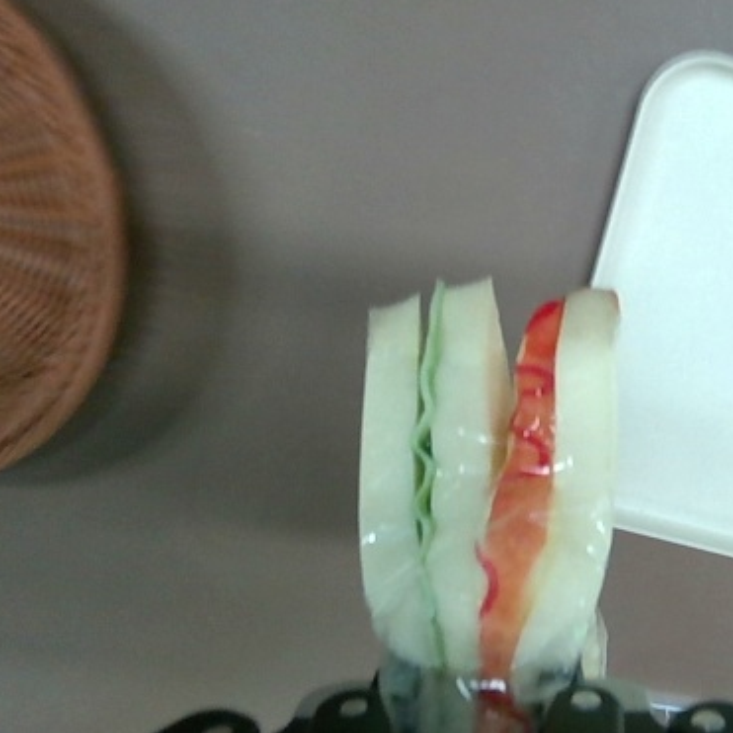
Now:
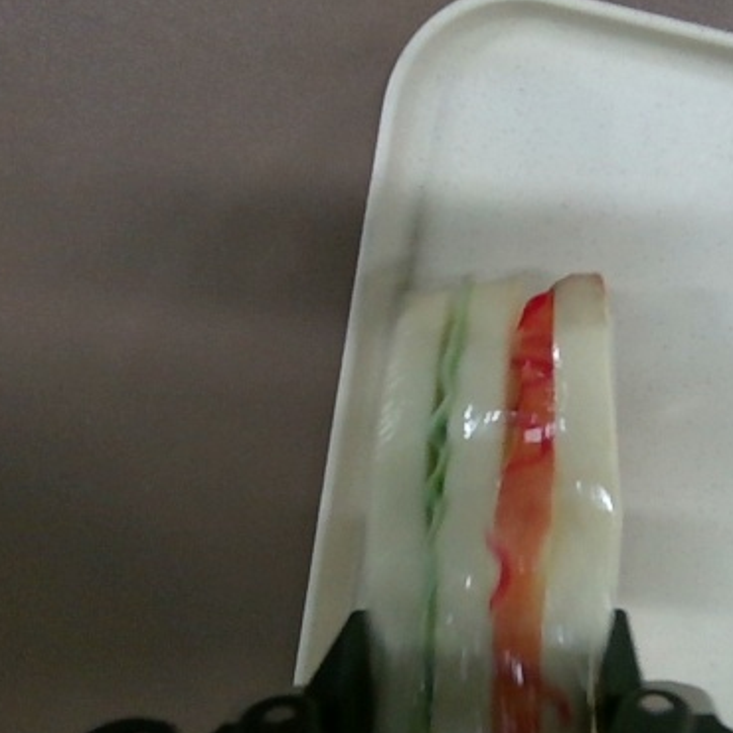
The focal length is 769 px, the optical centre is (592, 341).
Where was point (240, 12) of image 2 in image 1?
[561, 59]
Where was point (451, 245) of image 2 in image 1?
[659, 180]
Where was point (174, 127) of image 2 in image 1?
[520, 115]
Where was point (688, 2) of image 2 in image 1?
out of view
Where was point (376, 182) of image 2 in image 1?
[628, 146]
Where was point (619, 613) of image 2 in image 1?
on the gripper
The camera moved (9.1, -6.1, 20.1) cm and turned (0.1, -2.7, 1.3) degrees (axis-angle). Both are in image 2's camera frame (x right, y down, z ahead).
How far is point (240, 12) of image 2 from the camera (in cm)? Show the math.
In image 1: (561, 59)
Lens distortion: small
With the camera's turn undone = (561, 59) rotated by (-0.1, 2.7, -1.3) degrees = (591, 61)
Disparity in x = 591 - 240 = 351 px
Pixels from centre = 591 - 592 = -1 px
Depth = (focal length * move right - pixels from centre * move ahead) / disparity = (769 * 9.1 - (-1) * 20.1) / 351 = (6997.9 - (-20.1)) / 351 = 7018 / 351 = 20.0 cm
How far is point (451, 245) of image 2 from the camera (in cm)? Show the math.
In image 1: (659, 180)
Lens distortion: small
With the camera's turn undone = (659, 180) rotated by (-0.1, 2.7, -1.3) degrees = (692, 179)
Disparity in x = 692 - 451 = 241 px
Pixels from centre = 692 - 592 = 100 px
Depth = (focal length * move right - pixels from centre * move ahead) / disparity = (769 * 9.1 - 100 * 20.1) / 241 = (6997.9 - 2010) / 241 = 4987.9 / 241 = 20.7 cm
